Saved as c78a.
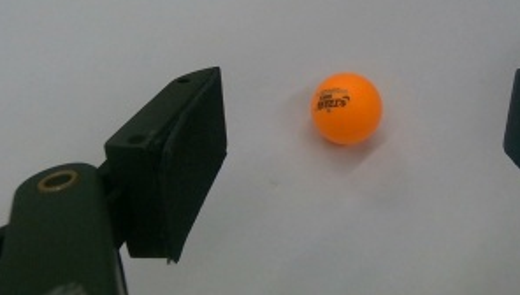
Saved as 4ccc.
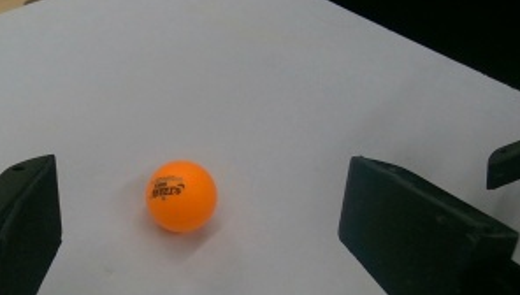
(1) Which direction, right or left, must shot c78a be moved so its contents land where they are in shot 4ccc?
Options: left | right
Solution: left
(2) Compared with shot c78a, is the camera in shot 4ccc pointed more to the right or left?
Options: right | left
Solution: right
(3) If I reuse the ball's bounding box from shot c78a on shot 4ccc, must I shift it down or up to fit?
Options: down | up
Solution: down
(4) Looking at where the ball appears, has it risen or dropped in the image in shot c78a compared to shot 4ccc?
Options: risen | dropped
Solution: risen
